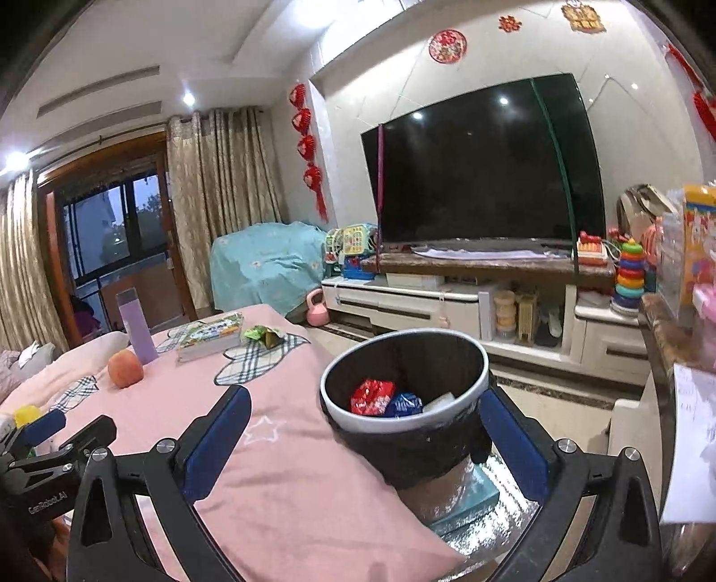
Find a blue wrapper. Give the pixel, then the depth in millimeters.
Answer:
[403, 405], 369 millimeters

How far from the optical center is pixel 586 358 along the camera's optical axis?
28.60 inches

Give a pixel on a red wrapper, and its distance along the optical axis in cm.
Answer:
(372,396), 35.4 cm

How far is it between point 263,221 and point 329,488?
9.082 ft

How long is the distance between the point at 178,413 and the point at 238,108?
9.899ft

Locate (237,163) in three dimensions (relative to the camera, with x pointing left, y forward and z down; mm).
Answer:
(1255, 2259, -1434)

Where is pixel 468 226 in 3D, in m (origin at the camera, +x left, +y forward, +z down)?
(-0.481, 1.170, -0.373)

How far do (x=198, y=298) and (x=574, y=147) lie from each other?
2.829 meters

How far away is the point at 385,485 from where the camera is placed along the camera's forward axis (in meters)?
0.211

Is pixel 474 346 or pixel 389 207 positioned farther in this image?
pixel 389 207

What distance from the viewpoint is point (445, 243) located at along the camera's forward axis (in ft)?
4.215

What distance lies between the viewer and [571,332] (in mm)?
816

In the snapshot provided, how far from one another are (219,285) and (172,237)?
760 millimetres

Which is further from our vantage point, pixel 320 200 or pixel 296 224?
pixel 296 224

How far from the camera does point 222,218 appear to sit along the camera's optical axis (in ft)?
7.465

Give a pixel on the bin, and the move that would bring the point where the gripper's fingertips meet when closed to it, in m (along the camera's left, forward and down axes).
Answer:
[358,423], offset (0.006, 0.112, 0.071)

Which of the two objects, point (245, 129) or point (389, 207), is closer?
point (389, 207)

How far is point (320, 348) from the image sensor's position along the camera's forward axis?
0.531 meters

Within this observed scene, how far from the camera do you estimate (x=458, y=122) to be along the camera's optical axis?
3.194ft

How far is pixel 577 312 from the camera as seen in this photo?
73.9 cm
